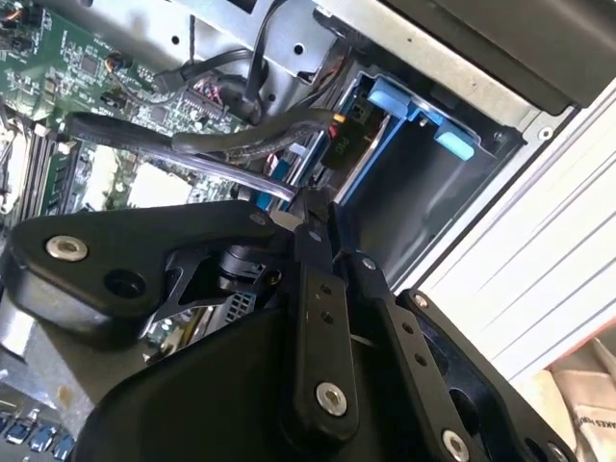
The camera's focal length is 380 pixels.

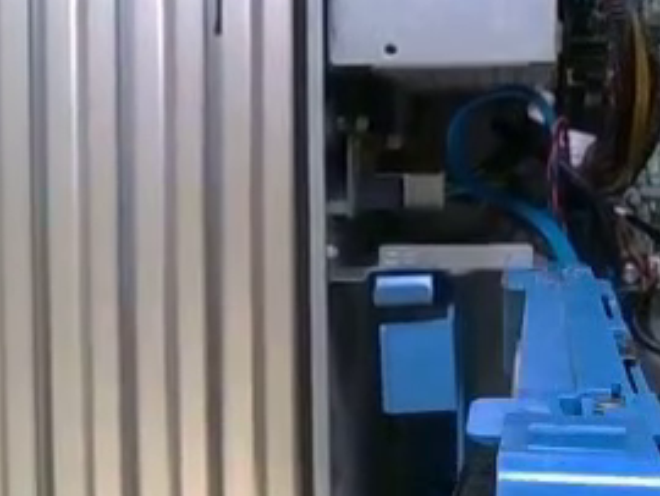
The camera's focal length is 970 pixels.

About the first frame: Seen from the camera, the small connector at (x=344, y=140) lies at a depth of 15.4 cm.
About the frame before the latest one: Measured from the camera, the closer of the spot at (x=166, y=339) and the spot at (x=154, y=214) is the spot at (x=154, y=214).
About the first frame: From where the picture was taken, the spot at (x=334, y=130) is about 15.6 cm away.
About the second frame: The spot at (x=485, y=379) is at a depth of 28.7 cm.
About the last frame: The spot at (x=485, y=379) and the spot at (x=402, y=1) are 11.3 cm apart.
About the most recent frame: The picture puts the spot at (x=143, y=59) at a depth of 44.5 cm.
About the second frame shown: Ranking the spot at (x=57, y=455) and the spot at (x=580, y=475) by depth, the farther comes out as the spot at (x=57, y=455).
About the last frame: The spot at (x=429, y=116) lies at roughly 34.9 cm from the camera.
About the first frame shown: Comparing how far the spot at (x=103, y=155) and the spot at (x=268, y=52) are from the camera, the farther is the spot at (x=103, y=155).
